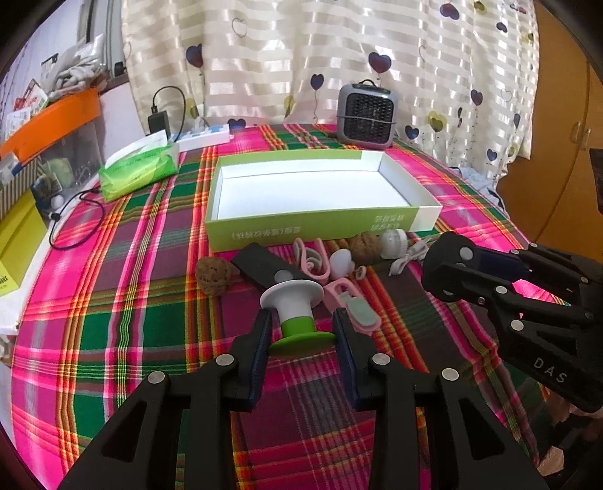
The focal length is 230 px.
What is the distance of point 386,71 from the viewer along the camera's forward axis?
449 millimetres

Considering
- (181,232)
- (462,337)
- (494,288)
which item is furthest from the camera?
(181,232)

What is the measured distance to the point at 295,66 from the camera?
41.0cm

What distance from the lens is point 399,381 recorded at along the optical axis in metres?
0.064

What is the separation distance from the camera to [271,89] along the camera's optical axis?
0.445m

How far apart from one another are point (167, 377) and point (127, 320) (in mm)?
125

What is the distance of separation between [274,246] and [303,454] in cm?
16.8

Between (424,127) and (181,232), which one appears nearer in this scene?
(181,232)

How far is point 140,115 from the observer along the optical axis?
0.379 metres

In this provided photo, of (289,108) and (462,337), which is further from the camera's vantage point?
(289,108)

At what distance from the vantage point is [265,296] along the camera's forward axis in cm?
11.4

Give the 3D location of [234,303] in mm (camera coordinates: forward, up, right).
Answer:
(167, -36, -51)

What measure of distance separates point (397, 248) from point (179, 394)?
0.187 m

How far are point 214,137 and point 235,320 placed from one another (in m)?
0.397

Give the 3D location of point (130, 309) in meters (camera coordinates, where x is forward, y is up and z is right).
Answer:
(0.153, -0.045, -0.143)

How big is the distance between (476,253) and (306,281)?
0.389ft

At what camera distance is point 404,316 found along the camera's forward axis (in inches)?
6.49

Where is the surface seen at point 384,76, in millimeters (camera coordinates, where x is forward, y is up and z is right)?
(464, 491, 226)

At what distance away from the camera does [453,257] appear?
0.427ft

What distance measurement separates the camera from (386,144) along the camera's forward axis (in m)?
0.411

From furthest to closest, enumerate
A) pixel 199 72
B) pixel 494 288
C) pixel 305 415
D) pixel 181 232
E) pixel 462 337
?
pixel 199 72
pixel 181 232
pixel 462 337
pixel 305 415
pixel 494 288

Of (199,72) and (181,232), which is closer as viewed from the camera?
(181,232)

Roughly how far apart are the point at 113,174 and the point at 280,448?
0.401 metres
